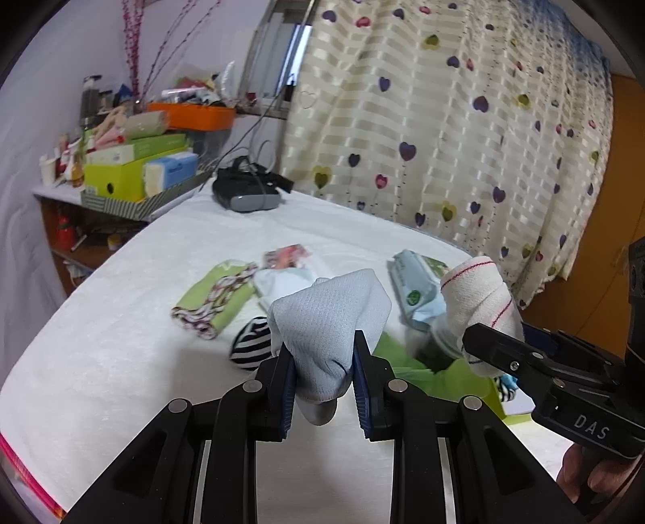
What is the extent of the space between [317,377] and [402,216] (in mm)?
819

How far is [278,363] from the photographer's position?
92mm

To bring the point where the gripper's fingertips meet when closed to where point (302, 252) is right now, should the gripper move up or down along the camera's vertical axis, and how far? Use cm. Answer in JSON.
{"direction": "up", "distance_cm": 6.3}

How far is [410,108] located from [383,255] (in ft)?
1.79

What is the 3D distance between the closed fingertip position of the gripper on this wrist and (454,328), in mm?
87

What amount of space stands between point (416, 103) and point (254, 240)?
0.67m

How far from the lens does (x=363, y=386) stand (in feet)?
0.26

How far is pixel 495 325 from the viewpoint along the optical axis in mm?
118

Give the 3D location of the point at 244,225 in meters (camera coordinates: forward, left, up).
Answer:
(0.430, 0.141, 0.088)

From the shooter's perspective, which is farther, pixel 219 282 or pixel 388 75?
pixel 388 75

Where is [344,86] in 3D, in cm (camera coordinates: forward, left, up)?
(56.1, -6.5, 53.8)

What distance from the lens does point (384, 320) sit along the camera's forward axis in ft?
0.45

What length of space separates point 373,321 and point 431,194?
758 millimetres

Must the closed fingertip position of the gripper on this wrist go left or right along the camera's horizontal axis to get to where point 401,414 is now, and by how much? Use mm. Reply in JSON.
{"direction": "right", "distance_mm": 25}

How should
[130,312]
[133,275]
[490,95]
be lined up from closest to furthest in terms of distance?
[130,312]
[133,275]
[490,95]

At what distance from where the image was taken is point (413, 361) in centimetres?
26.4

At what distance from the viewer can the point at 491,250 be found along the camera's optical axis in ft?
2.86

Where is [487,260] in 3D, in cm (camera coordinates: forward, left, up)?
(13.6, -10.7, 0.8)

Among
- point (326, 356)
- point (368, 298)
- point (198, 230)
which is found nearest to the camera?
point (326, 356)

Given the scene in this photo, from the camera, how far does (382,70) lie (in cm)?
53.9

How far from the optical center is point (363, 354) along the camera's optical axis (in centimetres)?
9.7

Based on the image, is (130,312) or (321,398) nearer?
(321,398)

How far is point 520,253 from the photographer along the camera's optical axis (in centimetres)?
83.9

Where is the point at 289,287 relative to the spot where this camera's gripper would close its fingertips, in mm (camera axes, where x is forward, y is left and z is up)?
(134, 35, 20)

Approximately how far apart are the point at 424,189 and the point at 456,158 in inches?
7.10

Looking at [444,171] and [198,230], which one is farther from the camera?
[444,171]

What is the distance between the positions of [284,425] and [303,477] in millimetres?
131
